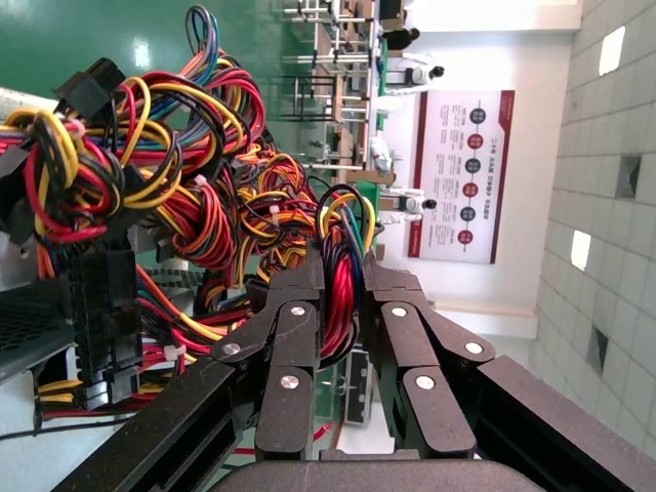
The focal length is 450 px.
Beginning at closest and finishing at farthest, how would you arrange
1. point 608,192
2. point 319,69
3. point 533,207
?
point 319,69, point 608,192, point 533,207

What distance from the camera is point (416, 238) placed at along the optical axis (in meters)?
8.695

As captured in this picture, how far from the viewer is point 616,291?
18.097 ft

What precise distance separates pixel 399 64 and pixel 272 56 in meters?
4.026

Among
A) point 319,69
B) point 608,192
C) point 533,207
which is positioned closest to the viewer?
point 319,69

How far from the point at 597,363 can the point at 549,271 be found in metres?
2.305

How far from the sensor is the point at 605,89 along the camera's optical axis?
6.405 metres

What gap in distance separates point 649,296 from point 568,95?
4340 millimetres

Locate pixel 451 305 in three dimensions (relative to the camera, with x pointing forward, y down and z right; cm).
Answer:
(872.5, 116.0, 237.4)

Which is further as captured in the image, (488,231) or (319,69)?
(488,231)

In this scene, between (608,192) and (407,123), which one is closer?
(608,192)

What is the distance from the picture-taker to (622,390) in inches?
202.93

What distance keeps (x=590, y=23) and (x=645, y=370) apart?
17.720ft

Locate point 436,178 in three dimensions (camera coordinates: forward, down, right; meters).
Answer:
(8.499, -1.260, 2.018)

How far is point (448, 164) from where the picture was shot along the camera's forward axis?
8430mm

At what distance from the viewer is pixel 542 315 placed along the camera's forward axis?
792.9cm

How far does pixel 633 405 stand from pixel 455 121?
17.612ft

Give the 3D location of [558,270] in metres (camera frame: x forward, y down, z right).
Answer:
(7.451, 0.396, 3.762)

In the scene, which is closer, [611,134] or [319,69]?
[319,69]

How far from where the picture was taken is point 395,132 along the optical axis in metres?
8.514

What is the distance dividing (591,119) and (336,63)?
4.693 metres

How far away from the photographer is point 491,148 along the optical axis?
27.128ft

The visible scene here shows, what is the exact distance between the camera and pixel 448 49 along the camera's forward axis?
820.0 centimetres
